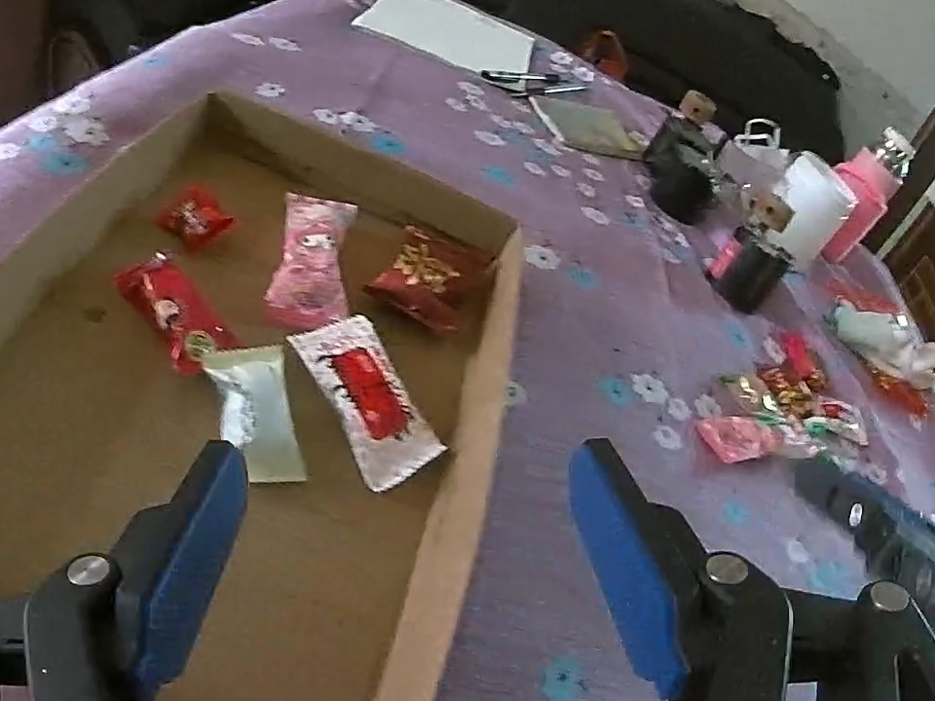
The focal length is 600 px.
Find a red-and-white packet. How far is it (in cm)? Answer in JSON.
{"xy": [390, 437], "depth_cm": 24.3}
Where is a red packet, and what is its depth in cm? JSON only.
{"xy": [157, 288], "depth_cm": 24.2}
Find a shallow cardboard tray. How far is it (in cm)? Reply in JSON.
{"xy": [44, 416], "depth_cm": 20.1}
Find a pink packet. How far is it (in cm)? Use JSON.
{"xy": [303, 297], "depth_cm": 27.4}
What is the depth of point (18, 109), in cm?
119.9
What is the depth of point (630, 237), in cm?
45.4
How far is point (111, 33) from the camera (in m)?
1.11
